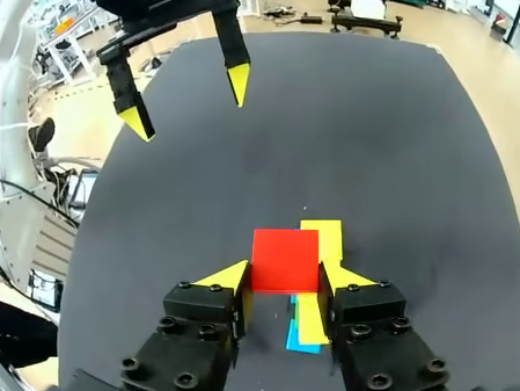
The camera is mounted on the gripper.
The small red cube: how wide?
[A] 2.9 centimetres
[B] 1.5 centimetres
[A] 2.9 centimetres
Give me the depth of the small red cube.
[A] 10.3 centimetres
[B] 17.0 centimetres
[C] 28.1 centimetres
[A] 10.3 centimetres
